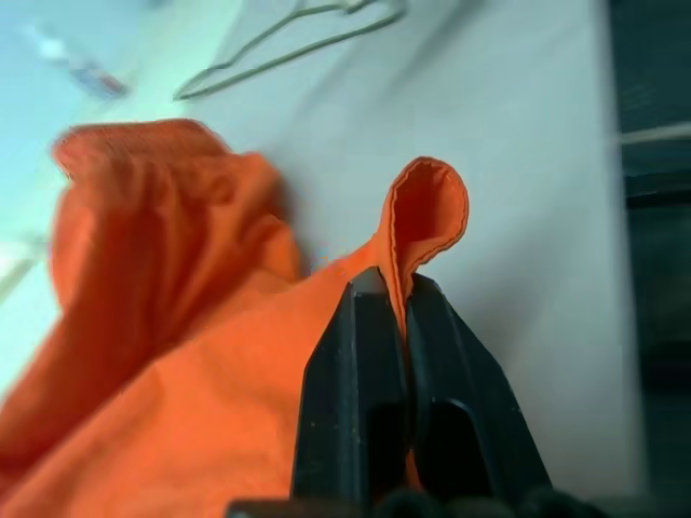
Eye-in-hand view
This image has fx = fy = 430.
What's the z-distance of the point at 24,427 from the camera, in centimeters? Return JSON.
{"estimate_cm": 18.5}
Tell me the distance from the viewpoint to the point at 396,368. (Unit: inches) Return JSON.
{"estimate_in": 2.6}
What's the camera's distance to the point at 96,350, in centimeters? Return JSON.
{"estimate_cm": 19.3}
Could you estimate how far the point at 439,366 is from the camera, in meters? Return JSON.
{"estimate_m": 0.065}
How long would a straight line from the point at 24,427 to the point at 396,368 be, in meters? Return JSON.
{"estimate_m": 0.199}
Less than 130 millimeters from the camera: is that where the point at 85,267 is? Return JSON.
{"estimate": false}
